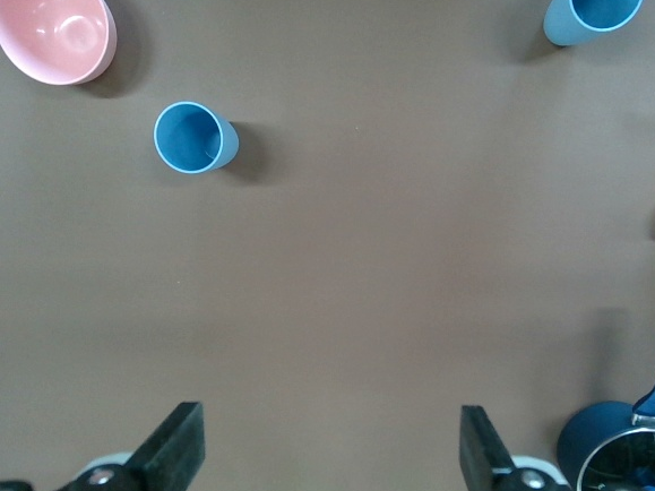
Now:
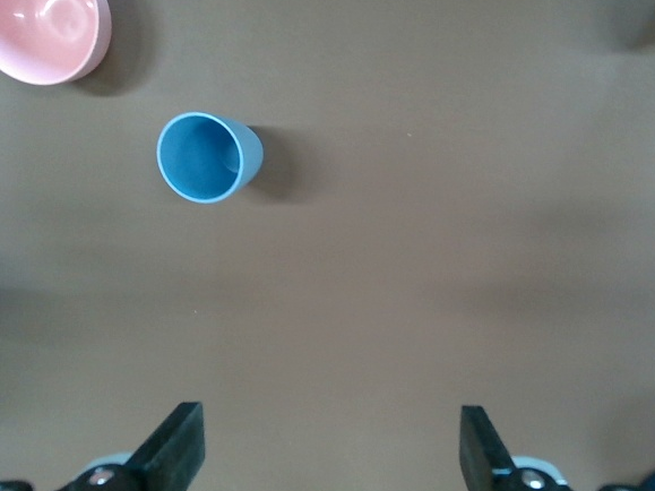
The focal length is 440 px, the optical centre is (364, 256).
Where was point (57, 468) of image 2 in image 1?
[43, 440]
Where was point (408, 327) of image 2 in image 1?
[362, 290]
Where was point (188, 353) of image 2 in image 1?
[171, 321]
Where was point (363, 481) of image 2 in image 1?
[327, 437]
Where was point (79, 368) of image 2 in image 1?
[71, 339]
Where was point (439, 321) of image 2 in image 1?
[387, 284]
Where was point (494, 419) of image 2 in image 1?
[439, 371]
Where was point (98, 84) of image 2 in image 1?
[103, 88]
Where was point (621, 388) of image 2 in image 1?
[542, 339]
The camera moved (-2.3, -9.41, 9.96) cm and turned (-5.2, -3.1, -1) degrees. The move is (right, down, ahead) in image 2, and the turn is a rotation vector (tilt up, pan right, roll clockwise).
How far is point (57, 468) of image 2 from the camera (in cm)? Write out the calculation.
Same point in image 1: (43, 440)
Lens distortion: small
Corrected for the turn = (43, 440) rotated by (5.2, 3.1, 1) degrees = (85, 384)
Parallax in y = 384 - 468 = -84 px
Pixels from centre = 384 - 256 = 128 px
Depth = (focal length × move down - pixels from centre × move ahead) / parallax = (440 × (-9.41) - 128 × 9.96) / (-84) = (-4140.4 - 1274.88) / (-84) = -5415.28 / (-84) = 64.5 cm
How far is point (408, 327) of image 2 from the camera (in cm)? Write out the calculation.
Same point in image 1: (362, 290)
Lens distortion: small
Corrected for the turn = (362, 290) rotated by (5.2, 3.1, 1) degrees = (386, 250)
Parallax in y = 250 - 327 = -77 px
Pixels from centre = 250 - 256 = -6 px
Depth = (focal length × move down - pixels from centre × move ahead) / parallax = (440 × (-9.41) - (-6) × 9.96) / (-77) = (-4140.4 - (-59.76)) / (-77) = -4080.64 / (-77) = 53.0 cm
